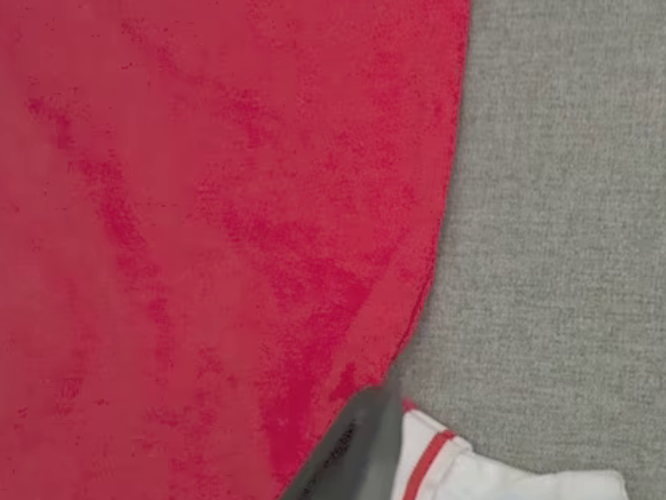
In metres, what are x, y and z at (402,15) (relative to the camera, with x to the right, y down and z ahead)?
(0.023, -0.073, 0.256)

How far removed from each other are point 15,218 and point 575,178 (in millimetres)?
183

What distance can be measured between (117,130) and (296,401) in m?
0.113

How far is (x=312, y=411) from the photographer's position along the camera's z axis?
226 mm

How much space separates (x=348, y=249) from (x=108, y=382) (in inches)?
3.31

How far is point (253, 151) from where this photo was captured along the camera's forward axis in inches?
10.25

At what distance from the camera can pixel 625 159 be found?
0.703 ft

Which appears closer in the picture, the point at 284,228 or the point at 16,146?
the point at 284,228

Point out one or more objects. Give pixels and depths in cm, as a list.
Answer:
- garment (64, 167): 28.7 cm

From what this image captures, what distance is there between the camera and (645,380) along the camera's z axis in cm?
19.4

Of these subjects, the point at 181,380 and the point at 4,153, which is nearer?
the point at 181,380

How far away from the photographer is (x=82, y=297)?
10.55 inches

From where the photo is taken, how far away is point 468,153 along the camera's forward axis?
0.234 m

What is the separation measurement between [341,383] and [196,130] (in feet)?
0.326

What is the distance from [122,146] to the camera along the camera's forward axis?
0.280 metres

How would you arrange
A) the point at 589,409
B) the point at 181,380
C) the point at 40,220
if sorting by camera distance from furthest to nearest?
the point at 40,220 > the point at 181,380 > the point at 589,409

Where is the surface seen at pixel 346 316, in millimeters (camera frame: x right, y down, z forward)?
(4, 19, 231)

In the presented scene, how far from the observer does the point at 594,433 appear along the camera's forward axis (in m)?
0.195
